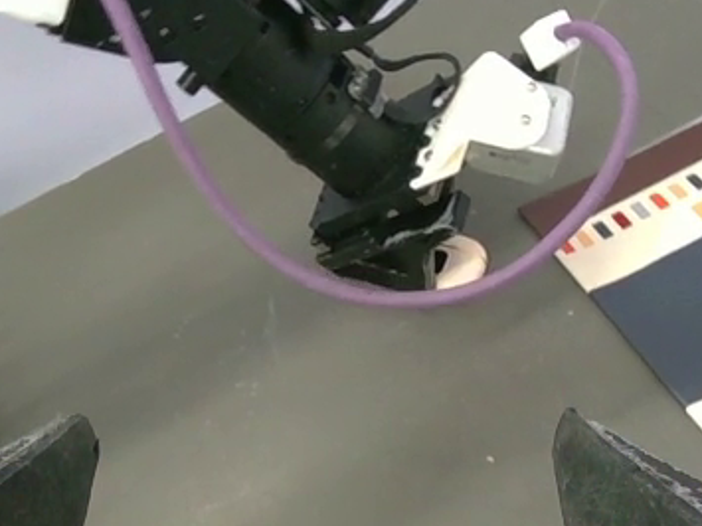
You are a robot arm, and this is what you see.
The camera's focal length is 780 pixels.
* **the spot at pixel (x=228, y=398) depth from viewpoint:** 49.0 centimetres
* **Euclidean the spot at pixel (x=12, y=360)–the spot at pixel (x=52, y=368):** 3.8 centimetres
* **the spot at pixel (x=52, y=368) depth (from camera):** 54.1 centimetres
* **distance camera to the spot at pixel (x=190, y=519):** 44.4 centimetres
* **camera-to-spot at pixel (x=12, y=360) distance:** 55.5 centimetres
